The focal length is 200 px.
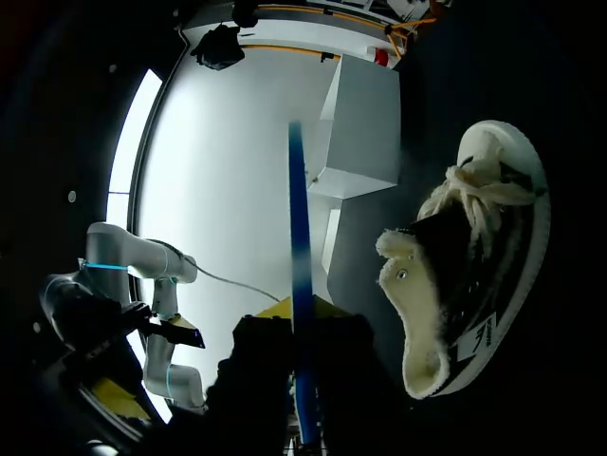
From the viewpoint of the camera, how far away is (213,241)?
1.594m

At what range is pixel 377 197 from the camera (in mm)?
431

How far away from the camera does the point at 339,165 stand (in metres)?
0.330

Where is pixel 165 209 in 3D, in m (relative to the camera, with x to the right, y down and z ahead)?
(-1.319, -0.157, 1.542)

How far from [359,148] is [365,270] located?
10.22 inches

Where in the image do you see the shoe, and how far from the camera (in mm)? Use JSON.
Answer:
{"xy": [474, 267], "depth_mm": 79}

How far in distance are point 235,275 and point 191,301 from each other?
614mm

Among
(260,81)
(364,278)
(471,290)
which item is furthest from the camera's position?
(260,81)

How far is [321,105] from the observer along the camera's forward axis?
4.909 feet

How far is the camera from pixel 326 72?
4.708 feet

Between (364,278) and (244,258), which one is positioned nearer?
(364,278)

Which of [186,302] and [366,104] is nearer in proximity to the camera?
[366,104]

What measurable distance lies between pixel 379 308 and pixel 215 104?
1.951m

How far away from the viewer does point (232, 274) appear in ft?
5.348

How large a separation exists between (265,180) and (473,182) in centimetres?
157.5

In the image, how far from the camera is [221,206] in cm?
156.6

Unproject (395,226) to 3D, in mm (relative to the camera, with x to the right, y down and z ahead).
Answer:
(161, 1, 330)

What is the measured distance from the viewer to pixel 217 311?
1.660 m
